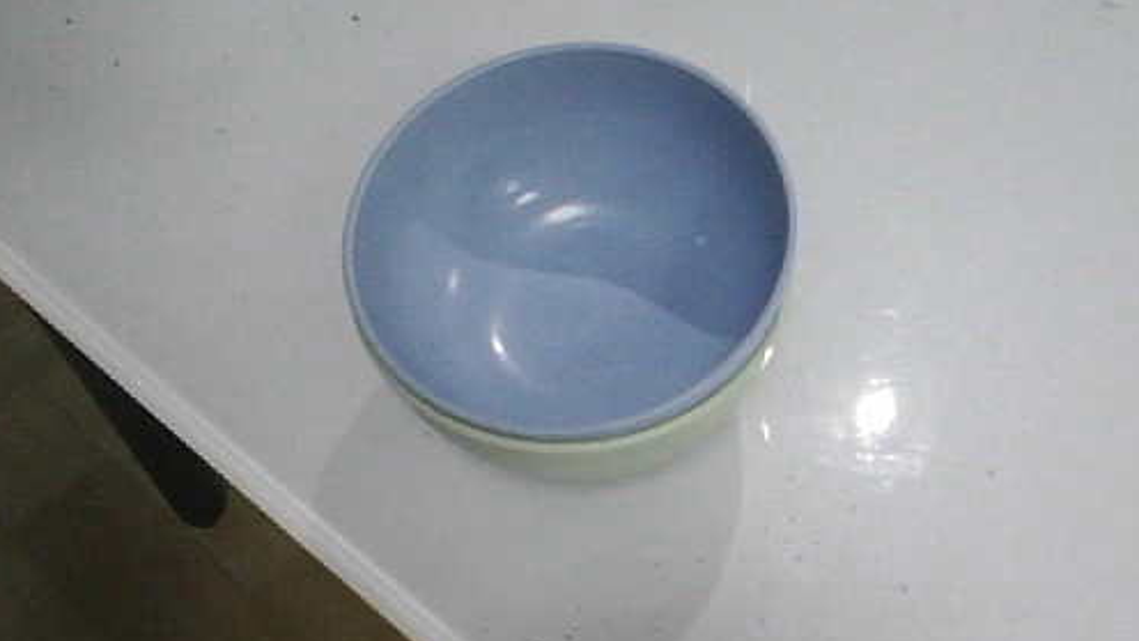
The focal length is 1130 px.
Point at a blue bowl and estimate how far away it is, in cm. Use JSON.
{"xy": [568, 224], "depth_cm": 39.4}
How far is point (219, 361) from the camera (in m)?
0.398
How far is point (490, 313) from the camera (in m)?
0.383
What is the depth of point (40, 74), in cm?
46.4
